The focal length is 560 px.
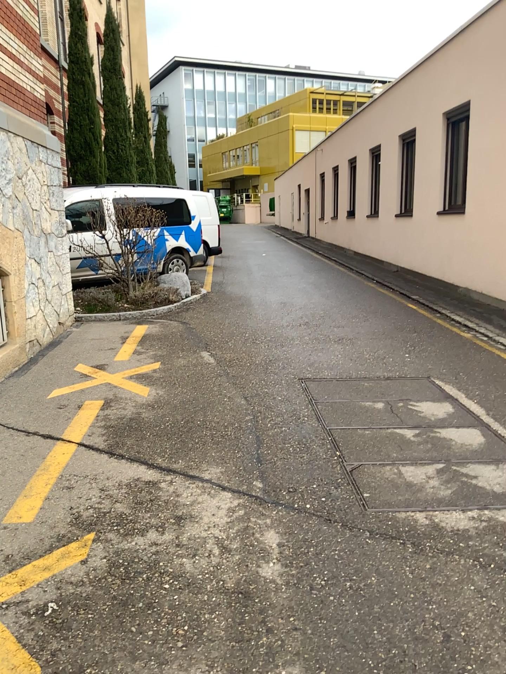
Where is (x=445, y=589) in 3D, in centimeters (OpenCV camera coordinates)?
(78, 105, 226)

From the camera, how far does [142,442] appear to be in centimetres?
362

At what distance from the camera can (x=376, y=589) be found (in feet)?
7.38

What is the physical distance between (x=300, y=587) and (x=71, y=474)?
1.54m

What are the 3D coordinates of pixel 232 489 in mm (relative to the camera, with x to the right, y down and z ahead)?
(-108, 865, 3029)

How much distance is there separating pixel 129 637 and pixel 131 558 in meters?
0.45

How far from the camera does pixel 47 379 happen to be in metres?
4.86

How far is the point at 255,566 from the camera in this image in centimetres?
239

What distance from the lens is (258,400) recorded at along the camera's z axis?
440 centimetres

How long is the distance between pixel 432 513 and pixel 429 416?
132 cm

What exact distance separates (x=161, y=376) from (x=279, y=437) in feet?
5.13

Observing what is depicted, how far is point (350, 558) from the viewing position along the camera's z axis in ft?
8.05

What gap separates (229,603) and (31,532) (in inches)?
41.1

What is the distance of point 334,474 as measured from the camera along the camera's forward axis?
3.23 meters

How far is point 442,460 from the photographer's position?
339 cm

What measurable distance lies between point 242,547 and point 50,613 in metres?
0.83

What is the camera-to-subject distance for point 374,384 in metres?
4.73

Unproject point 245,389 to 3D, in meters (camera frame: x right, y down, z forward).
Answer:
(-0.06, 0.50, 4.63)
